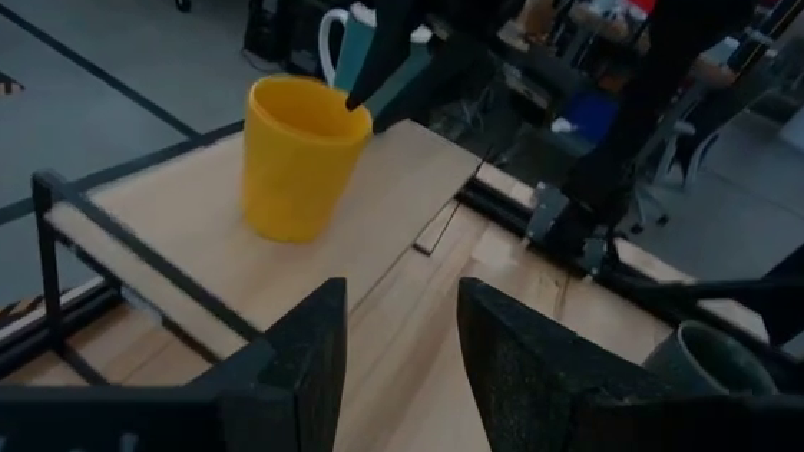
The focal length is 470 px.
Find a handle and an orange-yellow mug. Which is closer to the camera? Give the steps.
Handle: pixel (338, 15), depth ~ 51.3 cm
Orange-yellow mug: pixel (287, 147), depth ~ 28.9 cm
Depths: 28.9 < 51.3
Answer: orange-yellow mug
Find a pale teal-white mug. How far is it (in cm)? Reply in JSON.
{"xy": [360, 32], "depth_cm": 46.5}
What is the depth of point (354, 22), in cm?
46.4
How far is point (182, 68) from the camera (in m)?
2.639
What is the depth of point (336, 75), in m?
0.516
